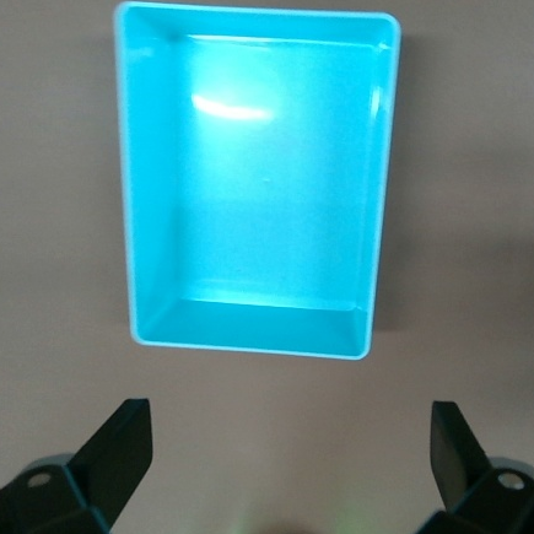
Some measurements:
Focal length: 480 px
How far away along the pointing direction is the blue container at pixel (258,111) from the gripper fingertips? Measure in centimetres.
Roughly 37.0 cm.
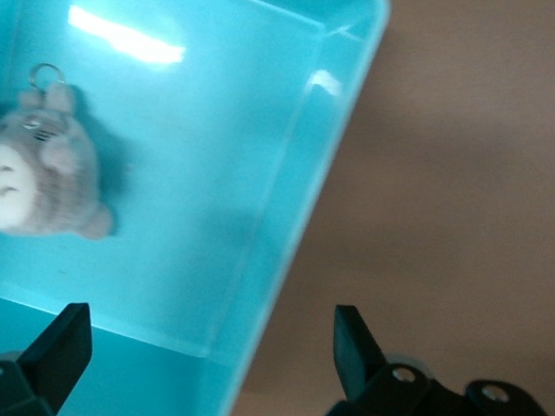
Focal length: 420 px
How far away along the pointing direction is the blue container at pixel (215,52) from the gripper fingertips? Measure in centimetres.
Roughly 15.3 cm.
